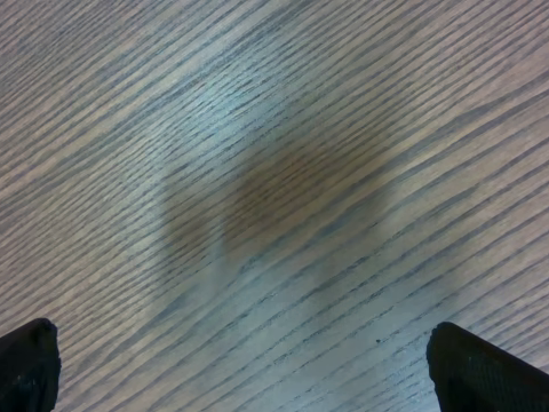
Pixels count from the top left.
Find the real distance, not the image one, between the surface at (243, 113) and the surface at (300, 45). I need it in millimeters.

40

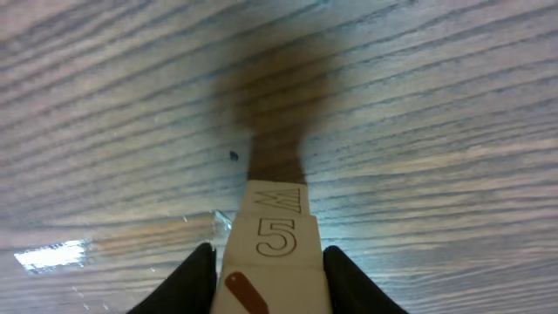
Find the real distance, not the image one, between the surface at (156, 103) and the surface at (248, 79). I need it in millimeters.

43

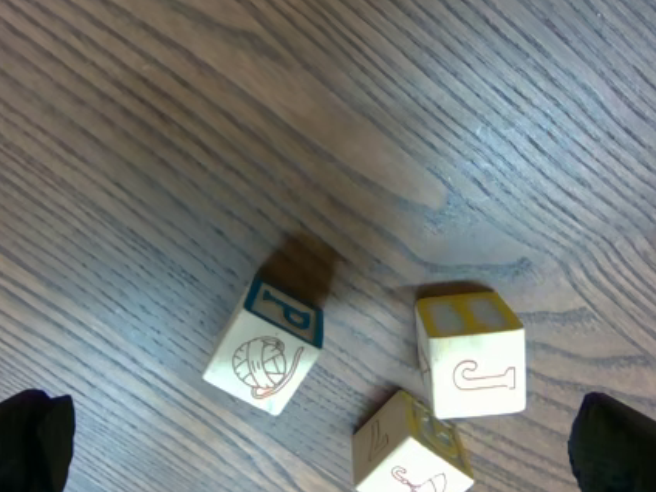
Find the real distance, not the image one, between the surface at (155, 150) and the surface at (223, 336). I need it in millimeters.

69

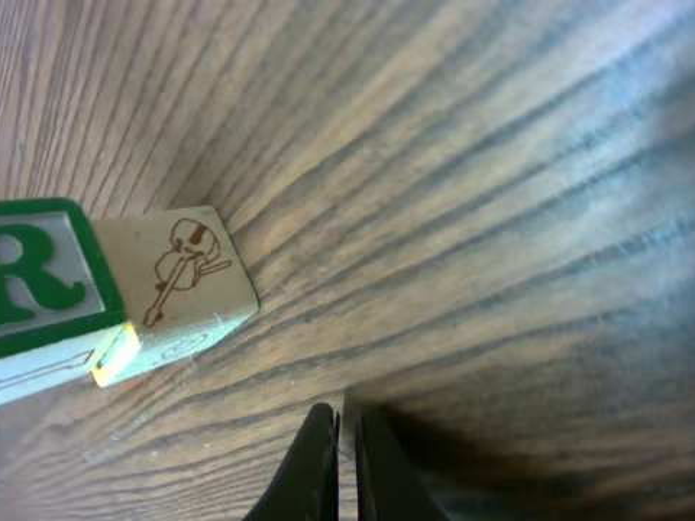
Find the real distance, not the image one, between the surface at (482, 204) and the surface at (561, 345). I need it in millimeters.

24

